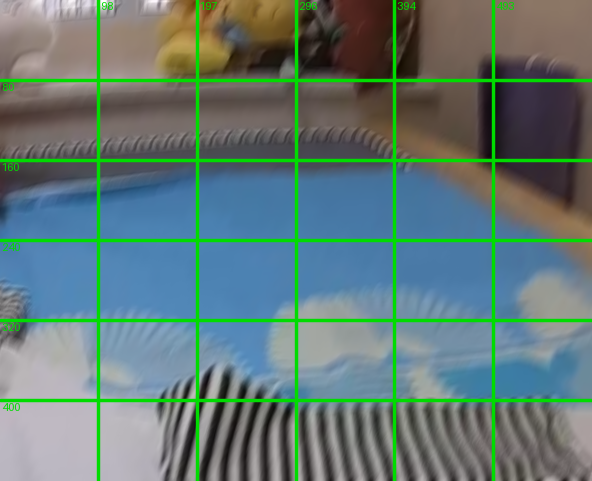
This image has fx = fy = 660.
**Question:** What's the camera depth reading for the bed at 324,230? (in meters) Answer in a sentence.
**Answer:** Looking through the camera, the bed at 324,230 is about 1.00 meters away.

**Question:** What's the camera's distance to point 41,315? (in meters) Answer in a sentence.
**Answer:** The camera is separated from point 41,315 by 0.72 meters.

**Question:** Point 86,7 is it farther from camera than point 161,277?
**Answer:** yep

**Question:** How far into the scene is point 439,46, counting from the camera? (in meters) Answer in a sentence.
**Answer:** From where the picture was taken, point 439,46 is about 1.60 meters away.

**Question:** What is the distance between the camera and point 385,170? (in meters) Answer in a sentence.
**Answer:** The distance between the camera and point 385,170 comes out to 1.33 meters.

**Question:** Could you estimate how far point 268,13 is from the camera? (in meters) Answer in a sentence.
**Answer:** Point 268,13 appears at a camera distance of 1.57 meters.

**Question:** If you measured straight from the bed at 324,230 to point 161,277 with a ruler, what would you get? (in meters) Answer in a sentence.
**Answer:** Between the bed at 324,230 and point 161,277, the distance is 0.28 meters.

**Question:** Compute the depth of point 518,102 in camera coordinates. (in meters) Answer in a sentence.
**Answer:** In camera coordinates, point 518,102 has a depth of 1.42 meters.

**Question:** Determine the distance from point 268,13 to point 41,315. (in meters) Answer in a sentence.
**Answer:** The Euclidean distance from point 268,13 to point 41,315 measures 1.09 meters.

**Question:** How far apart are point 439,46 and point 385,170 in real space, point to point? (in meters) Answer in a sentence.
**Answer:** Point 439,46 and point 385,170 are 0.47 meters apart.

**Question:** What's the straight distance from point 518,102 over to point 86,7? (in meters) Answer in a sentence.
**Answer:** The Euclidean distance from point 518,102 to point 86,7 measures 1.55 meters.

